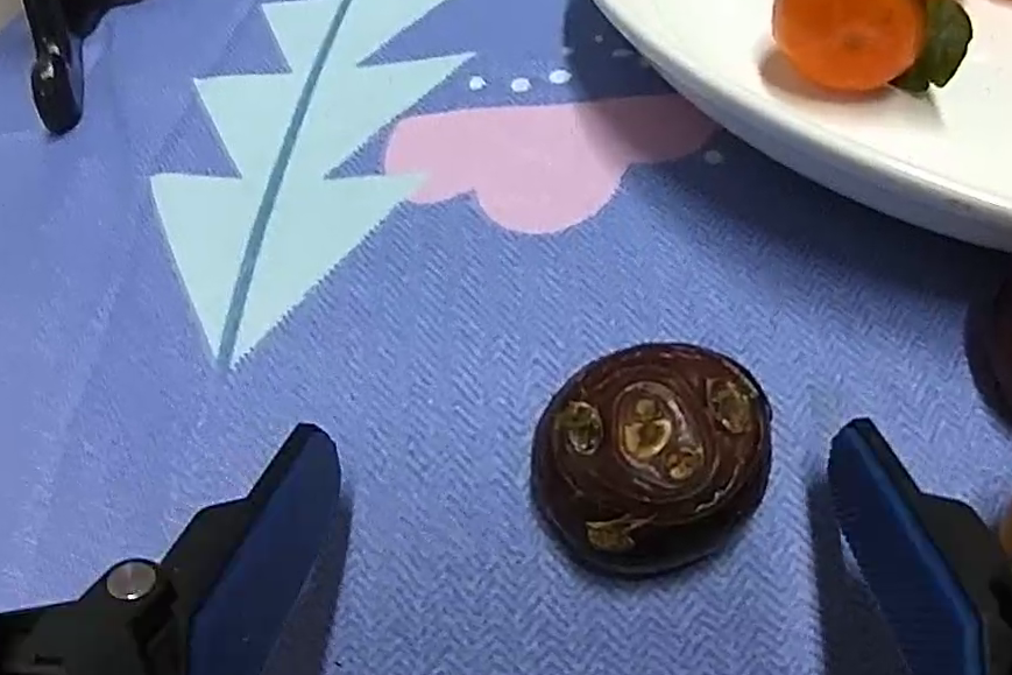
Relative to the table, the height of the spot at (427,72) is 0.0 centimeters.
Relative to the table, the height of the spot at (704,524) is 1.7 centimeters.
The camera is 12.6 centimeters above the table.
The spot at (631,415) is 2.3 centimeters above the table.
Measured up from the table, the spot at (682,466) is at 2.2 centimeters.
